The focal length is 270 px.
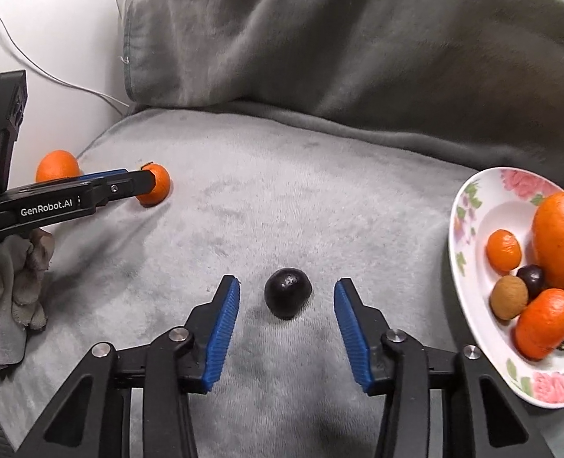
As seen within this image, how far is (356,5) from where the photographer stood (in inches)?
6.12

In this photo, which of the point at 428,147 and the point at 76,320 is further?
the point at 428,147

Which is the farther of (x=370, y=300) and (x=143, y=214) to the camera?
(x=143, y=214)

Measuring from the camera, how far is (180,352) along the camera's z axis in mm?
69

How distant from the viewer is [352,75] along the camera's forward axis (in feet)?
0.686

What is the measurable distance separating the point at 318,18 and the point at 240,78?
111 mm

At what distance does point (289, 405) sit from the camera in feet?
0.363

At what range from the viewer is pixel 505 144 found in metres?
0.172

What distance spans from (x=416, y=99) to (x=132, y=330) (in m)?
0.280

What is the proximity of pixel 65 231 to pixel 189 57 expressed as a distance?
0.249 metres

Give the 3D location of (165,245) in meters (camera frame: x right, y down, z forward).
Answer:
(-0.087, 0.013, 0.187)

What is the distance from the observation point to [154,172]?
20.8 centimetres

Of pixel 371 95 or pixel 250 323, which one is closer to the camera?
pixel 250 323

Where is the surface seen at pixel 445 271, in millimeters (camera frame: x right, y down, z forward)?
(102, 28, 143)

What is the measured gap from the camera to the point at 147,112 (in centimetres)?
33.8

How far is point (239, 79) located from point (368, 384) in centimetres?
28.8

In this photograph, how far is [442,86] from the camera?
0.546ft

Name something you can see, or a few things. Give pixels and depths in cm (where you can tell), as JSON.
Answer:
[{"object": "dark plum", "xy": [288, 292], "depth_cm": 13.3}, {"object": "cable", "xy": [44, 73]}, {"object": "flowered plate", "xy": [473, 220], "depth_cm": 13.8}]
